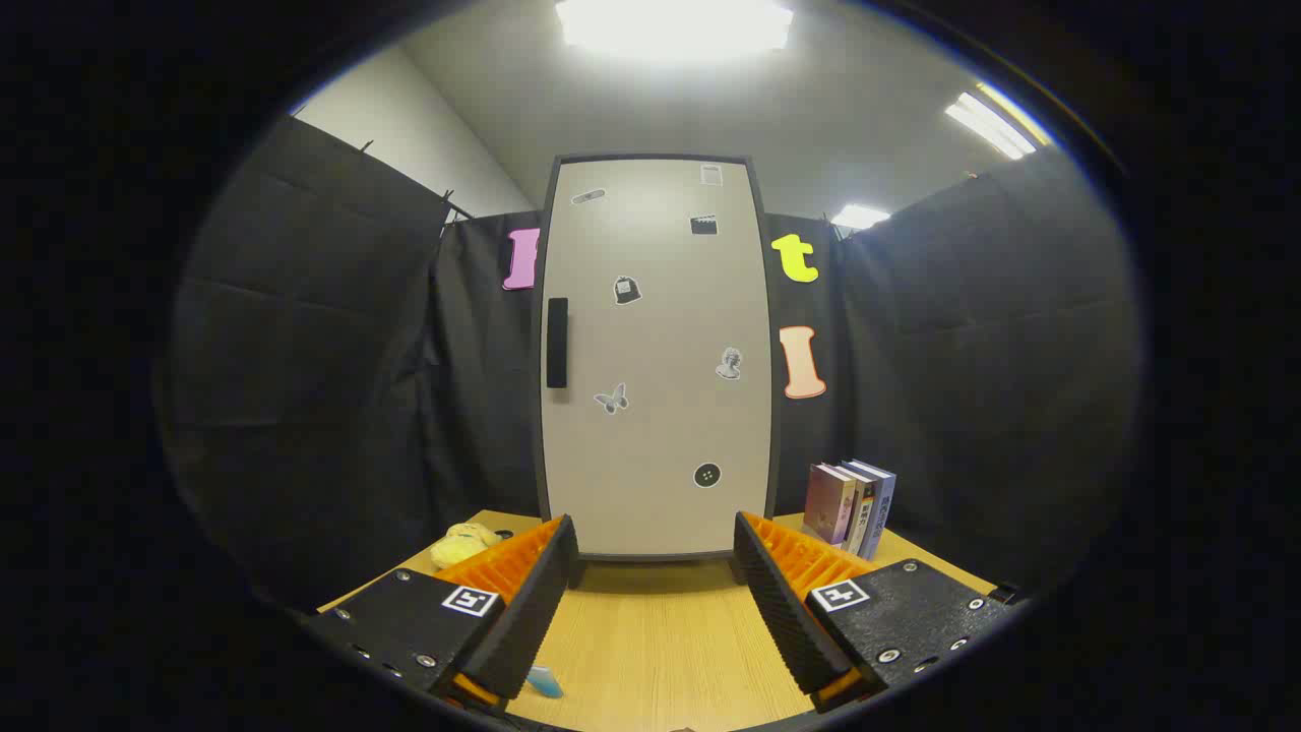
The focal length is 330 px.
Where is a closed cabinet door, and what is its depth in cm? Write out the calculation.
Pixel: (656, 356)
Opposite edges: (539, 357), (773, 355)
Size in pixels = √((773 - 539)² + (357 - 355)²) = 234 px
Actual size ≈ 33.3 cm
Depth = focal length × actual size / size in pixels = 330 × 33.3 / 234 = 47.0 cm
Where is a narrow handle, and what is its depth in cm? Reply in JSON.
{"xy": [556, 343], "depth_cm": 44.1}
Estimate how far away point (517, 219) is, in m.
1.080
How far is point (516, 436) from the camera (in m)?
1.011
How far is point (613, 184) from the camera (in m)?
0.464
